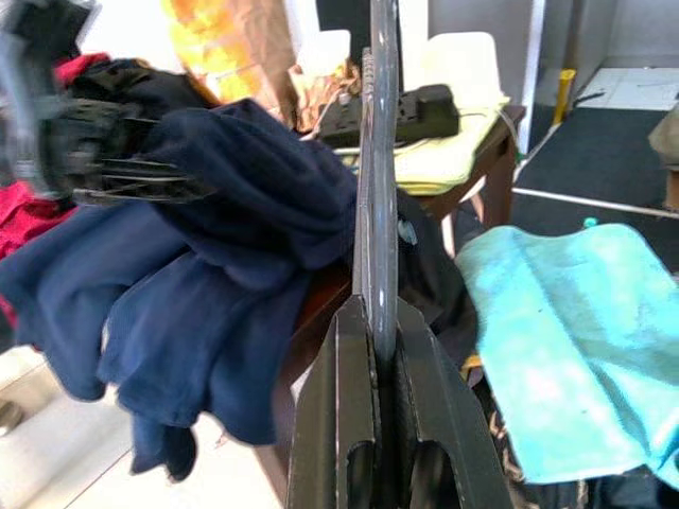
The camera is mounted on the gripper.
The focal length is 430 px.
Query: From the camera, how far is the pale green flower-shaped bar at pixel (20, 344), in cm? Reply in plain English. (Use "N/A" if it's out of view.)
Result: N/A
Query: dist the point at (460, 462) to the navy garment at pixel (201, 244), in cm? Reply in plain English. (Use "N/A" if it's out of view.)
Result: The distance of the point at (460, 462) from the navy garment at pixel (201, 244) is about 33.5 cm.
